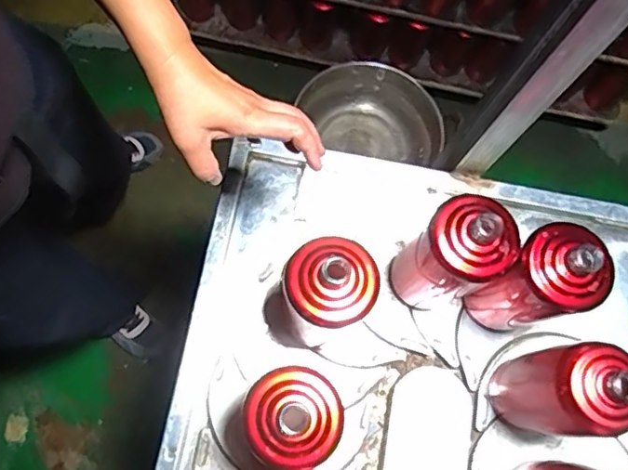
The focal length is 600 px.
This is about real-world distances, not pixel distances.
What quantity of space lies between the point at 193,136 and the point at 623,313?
560mm

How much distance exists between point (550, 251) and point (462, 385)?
19.4 cm

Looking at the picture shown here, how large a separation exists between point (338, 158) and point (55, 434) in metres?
0.944

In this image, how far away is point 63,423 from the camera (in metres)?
1.264

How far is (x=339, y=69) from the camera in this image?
4.766ft

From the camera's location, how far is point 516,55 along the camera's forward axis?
4.406 feet

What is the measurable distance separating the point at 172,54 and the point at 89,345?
100.0 cm

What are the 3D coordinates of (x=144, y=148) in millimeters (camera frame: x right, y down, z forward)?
(-417, -214, 1443)

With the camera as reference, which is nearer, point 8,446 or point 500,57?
point 8,446

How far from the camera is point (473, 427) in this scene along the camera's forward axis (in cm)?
66.3

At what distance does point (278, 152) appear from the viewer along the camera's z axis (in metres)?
0.737

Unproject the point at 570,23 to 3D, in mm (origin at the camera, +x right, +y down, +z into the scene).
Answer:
(209, -173, 500)

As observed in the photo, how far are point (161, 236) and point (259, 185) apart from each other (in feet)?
2.442

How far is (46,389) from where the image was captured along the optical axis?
4.167 feet

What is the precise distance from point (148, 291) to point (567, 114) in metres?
1.083

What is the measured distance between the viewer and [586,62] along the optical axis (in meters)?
0.527

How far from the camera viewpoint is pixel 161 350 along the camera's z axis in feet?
4.277

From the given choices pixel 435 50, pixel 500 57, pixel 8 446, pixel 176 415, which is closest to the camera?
pixel 176 415

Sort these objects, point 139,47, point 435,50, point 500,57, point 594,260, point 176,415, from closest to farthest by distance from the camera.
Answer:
point 139,47, point 594,260, point 176,415, point 500,57, point 435,50

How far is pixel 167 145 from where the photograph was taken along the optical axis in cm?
149.7

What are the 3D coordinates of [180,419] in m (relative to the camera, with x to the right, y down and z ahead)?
(-0.144, 0.198, 0.630)

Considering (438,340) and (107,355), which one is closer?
(438,340)
